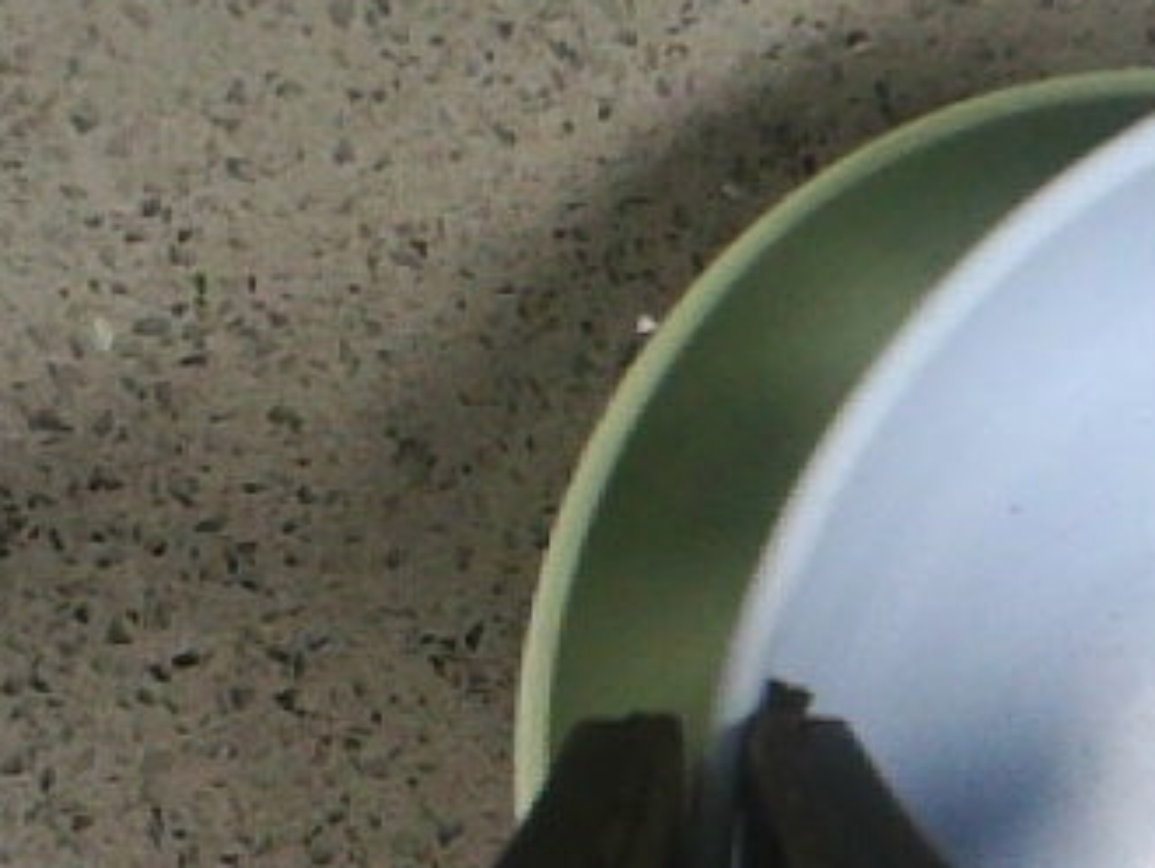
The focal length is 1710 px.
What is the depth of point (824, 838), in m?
0.101
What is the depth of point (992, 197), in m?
0.173
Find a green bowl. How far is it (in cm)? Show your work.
Location: (715, 421)
Edges: (514, 759), (1022, 85)
Size in the image = √((1022 − 514)² + (759 − 85)²) = 844 px
True size ≈ 8.1 cm
Depth = focal length × true size ÷ size in the image = 1710 × 8.1 ÷ 844 = 16.4 cm
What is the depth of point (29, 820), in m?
0.197
